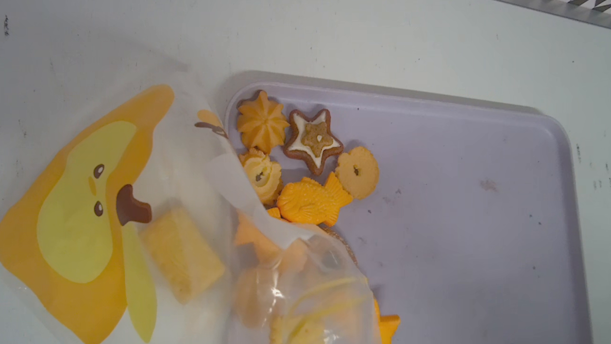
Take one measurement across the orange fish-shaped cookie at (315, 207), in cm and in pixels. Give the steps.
Actual span ≈ 3.4 cm
Edge pixels: (310, 179), (318, 223)
Span in pixels = √((318 - 310)² + (223 - 179)²) = 45 px
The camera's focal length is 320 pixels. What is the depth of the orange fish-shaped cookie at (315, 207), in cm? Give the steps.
Depth = focal length · actual span / span in pixels = 320 · 3.4 / 45 = 24.2 cm
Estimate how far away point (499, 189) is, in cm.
33.9
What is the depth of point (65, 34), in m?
0.229
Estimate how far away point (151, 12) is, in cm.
25.0
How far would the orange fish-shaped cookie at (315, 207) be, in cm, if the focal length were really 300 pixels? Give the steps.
Depth = focal length · actual span / span in pixels = 300 · 3.4 / 45 = 22.7 cm
